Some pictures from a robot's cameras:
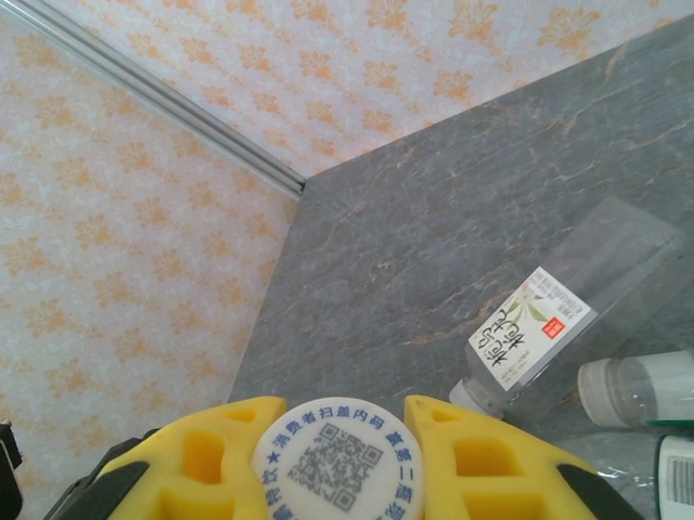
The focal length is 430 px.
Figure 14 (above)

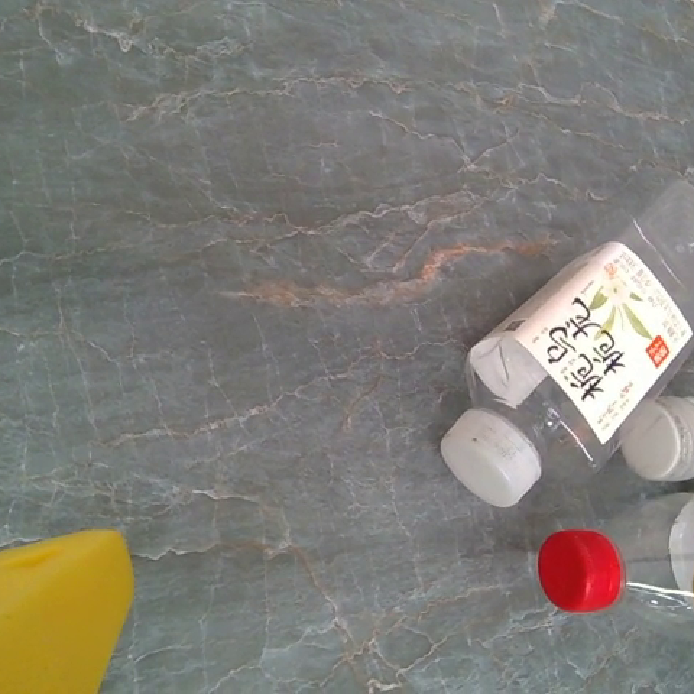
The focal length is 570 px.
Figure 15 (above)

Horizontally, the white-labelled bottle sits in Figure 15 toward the right.
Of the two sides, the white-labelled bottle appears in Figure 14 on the right.
